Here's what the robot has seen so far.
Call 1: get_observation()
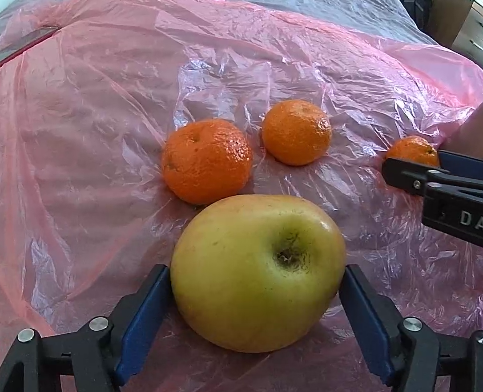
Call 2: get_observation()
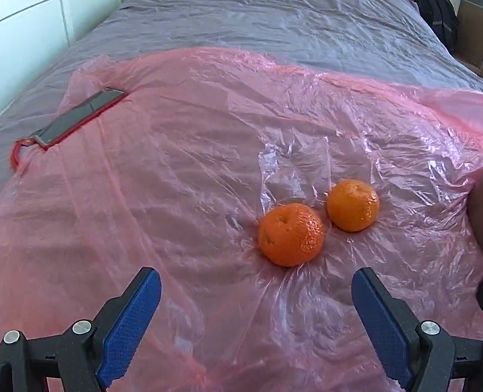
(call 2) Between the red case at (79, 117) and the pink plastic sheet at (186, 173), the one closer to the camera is the pink plastic sheet.
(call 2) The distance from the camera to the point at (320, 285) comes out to 0.175 m.
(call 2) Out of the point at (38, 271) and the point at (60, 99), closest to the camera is the point at (38, 271).
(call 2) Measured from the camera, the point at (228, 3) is 0.881 m away.
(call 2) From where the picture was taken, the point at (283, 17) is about 0.711 m away.
